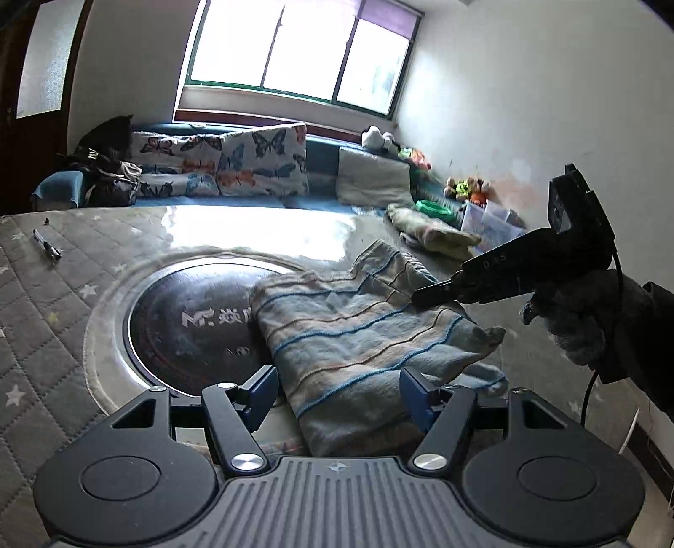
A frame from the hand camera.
(1) the depth at the striped blue-and-beige cloth at <350, 337>?
Solution: Depth: 0.26 m.
(2) Tell me how far it is between the striped blue-and-beige cloth at <350, 337> and the round dark hob at <190, 325>.
Solution: About 0.16 m.
(3) The round dark hob at <190, 325> or the point at <134, 84>: which one is farther away from the camera?
Solution: The point at <134, 84> is the more distant one.
(4) what is distance of the point at <195, 137> to the camera
Solution: Somewhere near 1.52 m.
(5) The point at <350, 177> and the point at <154, 357>: which of them is farther from the lens?
Solution: That would be the point at <350, 177>.
(6) How far away does the point at <212, 99> sit from the point where this was shot?
Solution: That's 2.02 m.
